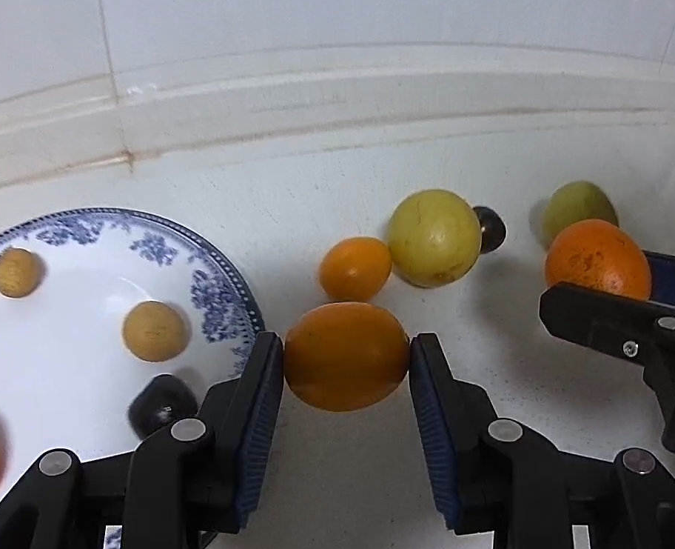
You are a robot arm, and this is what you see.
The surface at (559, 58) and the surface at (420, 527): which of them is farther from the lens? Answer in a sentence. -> In terms of distance to the camera, between the surface at (559, 58) and the surface at (420, 527) the larger belongs to the surface at (559, 58).
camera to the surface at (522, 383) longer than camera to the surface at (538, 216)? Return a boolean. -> False
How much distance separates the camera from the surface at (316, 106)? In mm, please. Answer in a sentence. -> The range from the camera to the surface at (316, 106) is 321 mm.
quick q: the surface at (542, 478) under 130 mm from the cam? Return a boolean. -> True
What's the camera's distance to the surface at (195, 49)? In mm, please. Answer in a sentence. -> The camera depth at the surface at (195, 49) is 272 mm.
